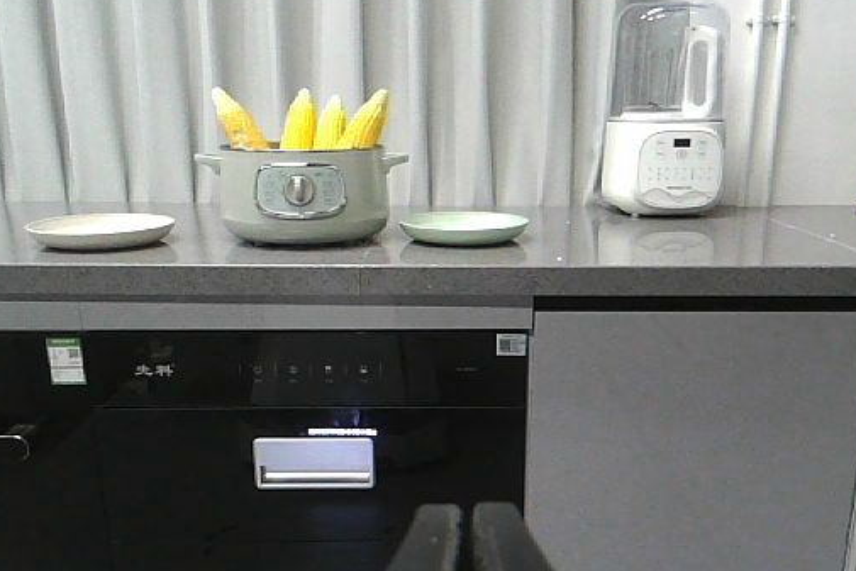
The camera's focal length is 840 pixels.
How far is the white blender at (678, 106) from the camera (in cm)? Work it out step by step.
True size ≈ 20.7 cm
Opposite edges: (611, 104), (721, 108)
Size in the image = sqrt((721 - 611)^2 + (108 - 104)^2) = 110 px
Distance from the camera = focal length * true size / size in the image = 840 * 20.7 / 110 = 158.1 cm
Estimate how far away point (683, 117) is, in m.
1.455
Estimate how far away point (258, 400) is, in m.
1.133
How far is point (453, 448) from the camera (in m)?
1.160
